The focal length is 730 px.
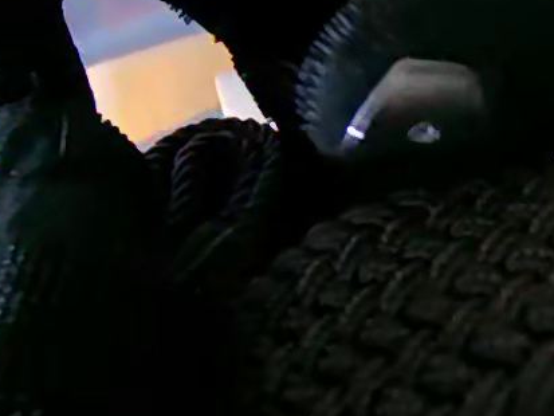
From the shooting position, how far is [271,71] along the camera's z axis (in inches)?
5.01

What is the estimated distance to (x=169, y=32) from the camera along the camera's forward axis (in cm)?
56.3

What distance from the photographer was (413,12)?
6.7 centimetres

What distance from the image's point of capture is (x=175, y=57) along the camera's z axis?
55.4 centimetres
